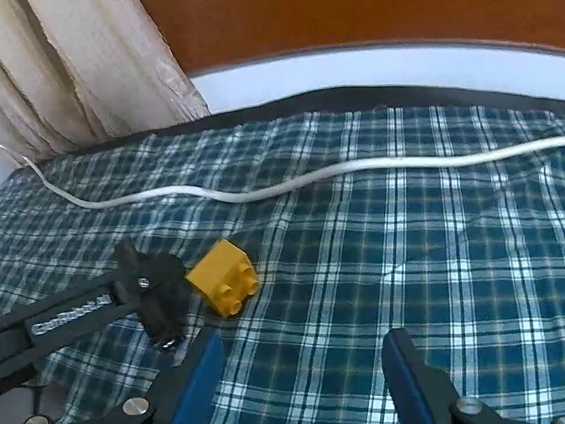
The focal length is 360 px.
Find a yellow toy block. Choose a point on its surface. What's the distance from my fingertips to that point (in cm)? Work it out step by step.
Where the fingertips would meet: pixel (304, 344), depth ≈ 12.9 cm
Yellow toy block: pixel (225, 278), depth ≈ 18.6 cm
Ahead = object depth - fingertip depth = 18.6 - 12.9 = 5.7 cm
Right of the fingertips ≈ -4.2 cm
Down from the fingertips ≈ -1.9 cm
Straight-line distance = √(ahead² + right² + down²) = √(5.7² + (-4.2)² + (-1.9)²) = 7.3 cm
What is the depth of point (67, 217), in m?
0.324
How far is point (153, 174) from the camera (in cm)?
32.8
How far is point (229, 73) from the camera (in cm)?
34.6
